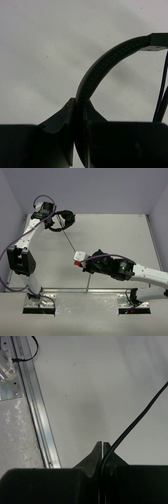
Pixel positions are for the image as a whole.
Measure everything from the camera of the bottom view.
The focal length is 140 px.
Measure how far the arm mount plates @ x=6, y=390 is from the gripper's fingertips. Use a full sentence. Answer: Measured from the fingertips, the arm mount plates @ x=6, y=390 is 339 millimetres away.
